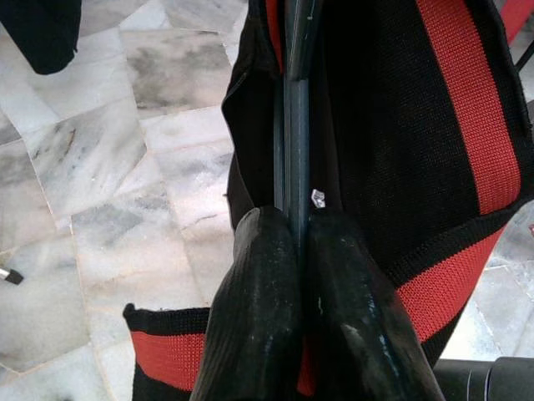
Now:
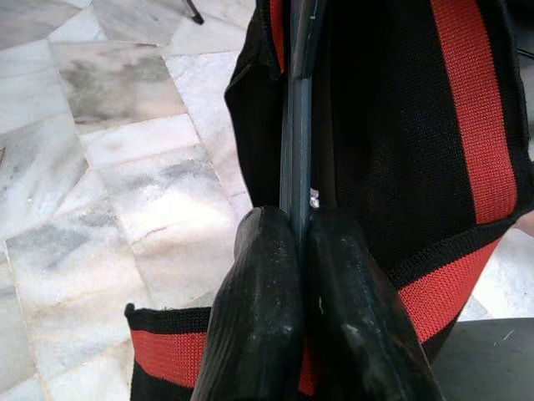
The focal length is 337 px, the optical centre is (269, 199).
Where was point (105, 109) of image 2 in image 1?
[165, 96]
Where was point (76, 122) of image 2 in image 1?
[138, 107]
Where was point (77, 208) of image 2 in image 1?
[134, 190]
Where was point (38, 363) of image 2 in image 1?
[92, 333]
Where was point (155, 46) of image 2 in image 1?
[217, 33]
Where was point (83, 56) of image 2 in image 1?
[148, 43]
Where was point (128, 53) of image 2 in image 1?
[190, 40]
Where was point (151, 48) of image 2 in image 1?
[213, 35]
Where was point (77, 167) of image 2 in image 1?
[136, 151]
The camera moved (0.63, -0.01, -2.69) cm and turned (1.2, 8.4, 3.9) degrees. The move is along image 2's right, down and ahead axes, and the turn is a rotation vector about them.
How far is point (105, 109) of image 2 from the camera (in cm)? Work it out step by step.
Match in image 1: (165, 96)
Lens distortion: small
Without the rotation = (165, 96) rotated by (-1.2, -8.4, -3.9) degrees = (102, 107)
Disparity in x = 102 − 105 = -3 px, too small to triangulate
Estimated depth ≈ 101.6 cm
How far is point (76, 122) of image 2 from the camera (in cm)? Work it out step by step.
Match in image 1: (138, 107)
Lens distortion: small
Without the rotation = (138, 107) rotated by (-1.2, -8.4, -3.9) degrees = (72, 120)
Disparity in x = 72 − 76 = -4 px, too small to triangulate
Estimated depth ≈ 99.1 cm
